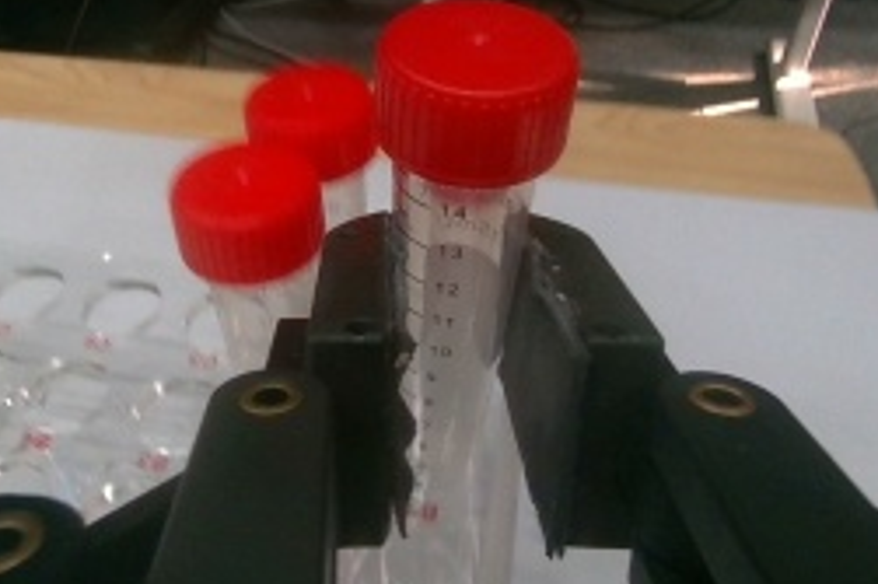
Is the red cap located at x=477, y=57's width under 3.3 centimetres? (Y/N) Y
